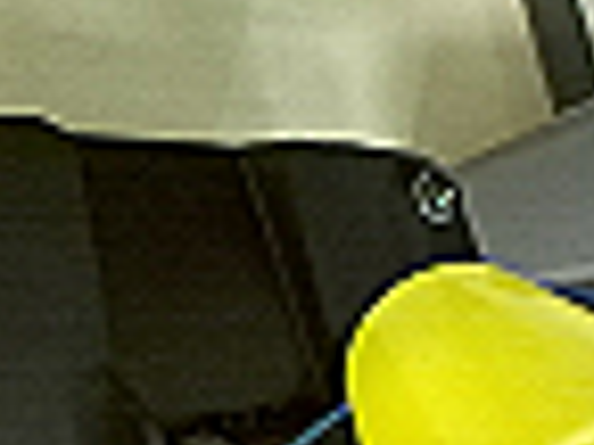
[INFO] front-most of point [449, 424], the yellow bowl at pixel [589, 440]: The yellow bowl at pixel [589, 440].
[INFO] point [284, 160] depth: 66.3 centimeters.
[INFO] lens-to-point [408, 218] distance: 72.8 centimeters.
